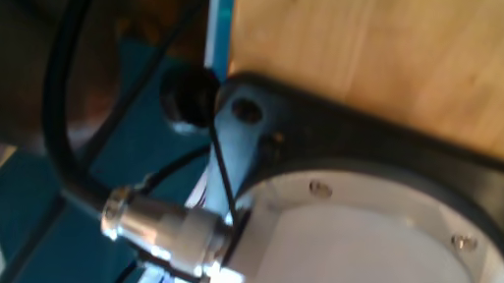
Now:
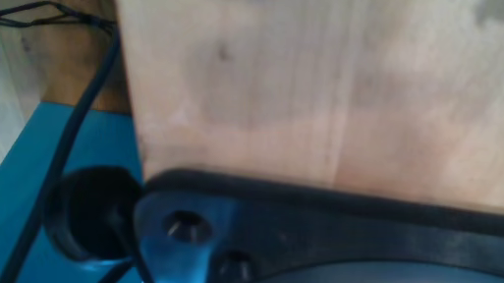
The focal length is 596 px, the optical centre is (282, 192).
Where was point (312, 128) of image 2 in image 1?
[338, 57]
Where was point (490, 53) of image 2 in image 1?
[448, 25]
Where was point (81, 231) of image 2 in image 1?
[179, 101]
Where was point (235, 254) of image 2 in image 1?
[273, 139]
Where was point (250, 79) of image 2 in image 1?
[305, 16]
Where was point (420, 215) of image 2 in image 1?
[397, 131]
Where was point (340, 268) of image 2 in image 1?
[338, 156]
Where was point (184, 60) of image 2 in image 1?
out of view
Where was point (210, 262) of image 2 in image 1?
[256, 143]
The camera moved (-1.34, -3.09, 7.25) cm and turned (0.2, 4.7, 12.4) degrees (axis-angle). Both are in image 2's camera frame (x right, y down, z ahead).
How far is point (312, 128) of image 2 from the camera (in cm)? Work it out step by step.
Match in image 1: (338, 57)
Lens distortion: small
Corrected for the turn = (338, 57) rotated by (-0.2, -4.7, -12.4) degrees = (259, 56)
Parallax in y = 56 - 128 = -72 px
Pixels from centre = 56 - 192 = -136 px
Depth = (focal length * move down - pixels from centre * move ahead) / parallax = (596 * (-3.09) - (-136) * 7.25) / (-72) = (-1841.64 - (-986)) / (-72) = -855.64 / (-72) = 11.9 cm
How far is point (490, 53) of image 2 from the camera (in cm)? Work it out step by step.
Match in image 1: (448, 25)
Lens distortion: small
Corrected for the turn = (448, 25) rotated by (-0.2, -4.7, -12.4) degrees = (358, 4)
Parallax in x = 358 - 490 = -132 px
Pixels from centre = 358 - 282 = 76 px
Depth = (focal length * move right - pixels from centre * move ahead) / parallax = (596 * (-1.34) - 76 * 7.25) / (-132) = (-798.64 - 551) / (-132) = -1349.64 / (-132) = 10.2 cm
